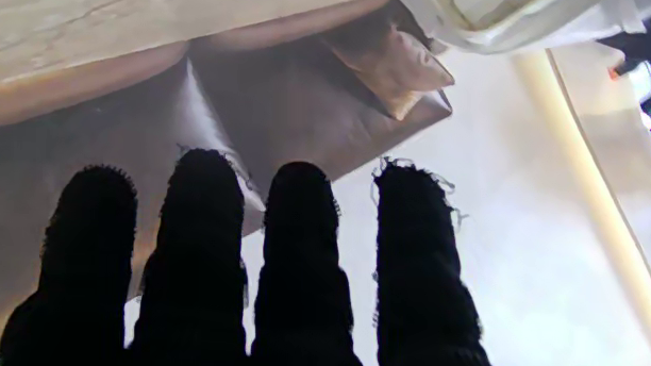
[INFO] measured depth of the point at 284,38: 74 centimetres.
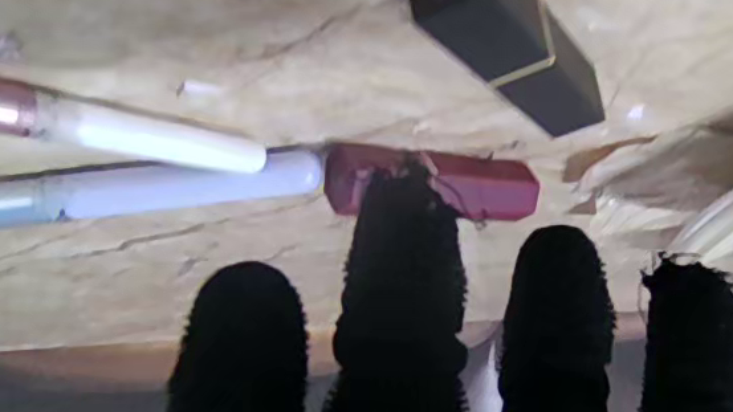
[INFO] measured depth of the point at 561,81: 19 centimetres.
